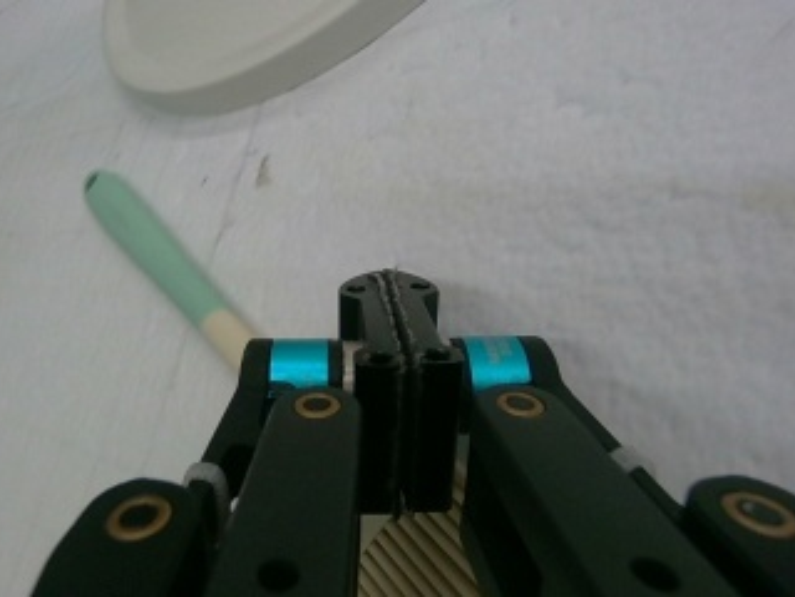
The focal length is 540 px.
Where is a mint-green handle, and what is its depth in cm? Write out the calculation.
Position in the image: (125, 215)
Endpoints: (134, 262), (167, 232)
Size in the image = sqrt((167 - 134)**2 + (262 - 232)**2) = 45 px
Physical size ~ 1.5 cm
Distance from the camera = focal length * physical size / size in the image = 540 * 1.5 / 45 = 18.0 cm
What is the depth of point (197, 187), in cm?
17.1
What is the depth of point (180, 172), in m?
0.18
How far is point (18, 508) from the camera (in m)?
0.16
